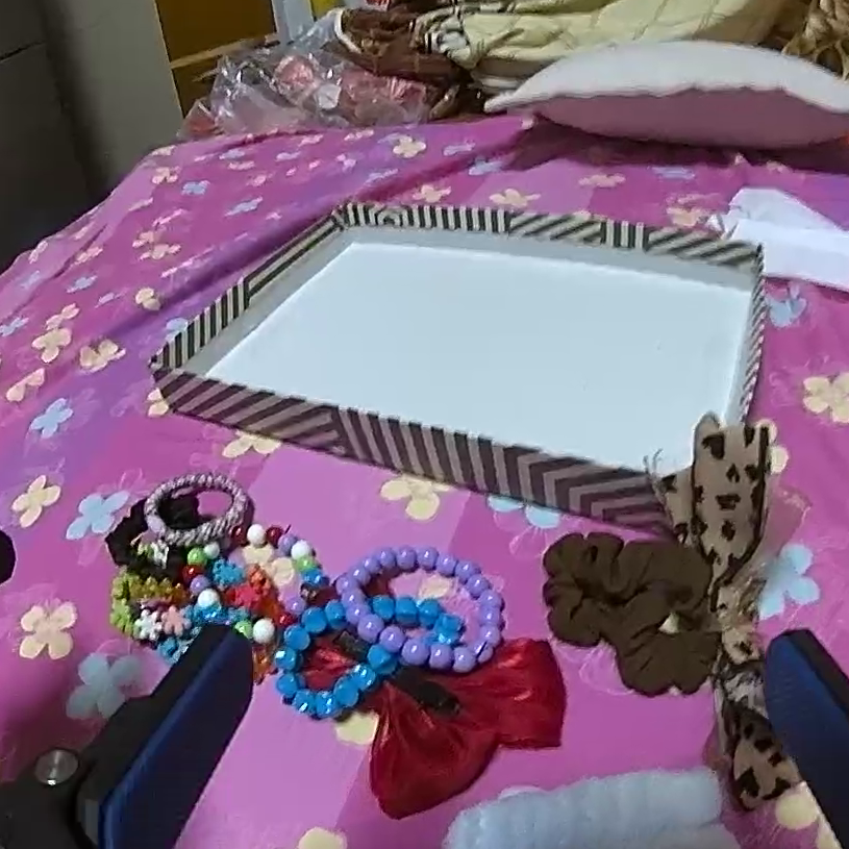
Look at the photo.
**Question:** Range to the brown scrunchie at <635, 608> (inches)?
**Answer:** Around 8.5 inches.

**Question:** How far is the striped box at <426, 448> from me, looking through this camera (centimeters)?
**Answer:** I'd estimate 28.8 centimeters.

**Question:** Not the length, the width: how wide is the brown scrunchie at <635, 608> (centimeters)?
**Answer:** Maybe 6.2 centimeters.

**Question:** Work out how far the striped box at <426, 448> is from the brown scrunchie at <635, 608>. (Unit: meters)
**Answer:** Roughly 0.123 meters in a straight line.

